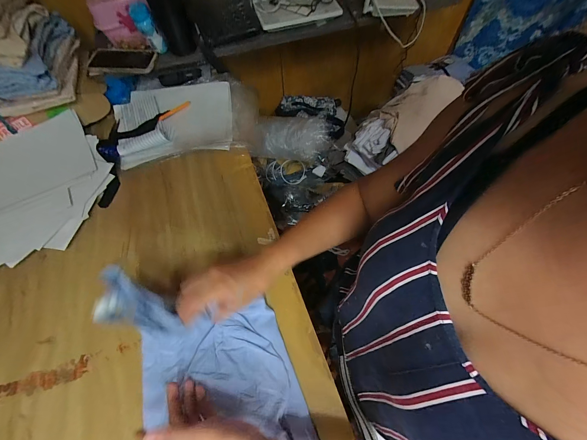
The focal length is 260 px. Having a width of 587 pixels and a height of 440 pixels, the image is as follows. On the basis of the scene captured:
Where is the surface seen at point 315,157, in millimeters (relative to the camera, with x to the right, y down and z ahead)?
(73, -208, 855)

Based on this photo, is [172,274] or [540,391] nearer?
[540,391]

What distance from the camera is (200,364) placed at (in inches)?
14.42

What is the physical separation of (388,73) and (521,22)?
637 millimetres

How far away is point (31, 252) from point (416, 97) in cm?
102.8

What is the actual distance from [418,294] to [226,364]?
29.3 cm

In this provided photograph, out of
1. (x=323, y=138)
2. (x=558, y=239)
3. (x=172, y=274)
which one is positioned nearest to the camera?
(x=558, y=239)

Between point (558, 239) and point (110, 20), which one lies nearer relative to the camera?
point (558, 239)

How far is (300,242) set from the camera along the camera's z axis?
0.351m

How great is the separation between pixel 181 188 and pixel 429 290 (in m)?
0.478

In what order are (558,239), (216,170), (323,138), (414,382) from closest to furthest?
1. (558,239)
2. (414,382)
3. (216,170)
4. (323,138)

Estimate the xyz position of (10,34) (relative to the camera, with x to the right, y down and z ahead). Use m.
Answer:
(-0.543, -0.357, 0.497)

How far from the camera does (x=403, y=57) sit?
1.057 m

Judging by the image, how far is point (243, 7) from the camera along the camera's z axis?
2.268ft

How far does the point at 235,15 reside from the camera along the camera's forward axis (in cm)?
66.2

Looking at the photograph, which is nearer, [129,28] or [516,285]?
[516,285]

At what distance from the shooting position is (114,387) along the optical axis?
380 millimetres

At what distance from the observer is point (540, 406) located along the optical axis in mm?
143

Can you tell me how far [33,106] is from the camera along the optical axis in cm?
56.7

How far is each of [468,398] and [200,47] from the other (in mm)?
841

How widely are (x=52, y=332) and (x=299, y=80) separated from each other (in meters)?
1.000

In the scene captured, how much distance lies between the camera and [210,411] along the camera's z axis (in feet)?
1.046

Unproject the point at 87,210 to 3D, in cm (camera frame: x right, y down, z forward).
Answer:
(-40.7, -1.8, 51.1)
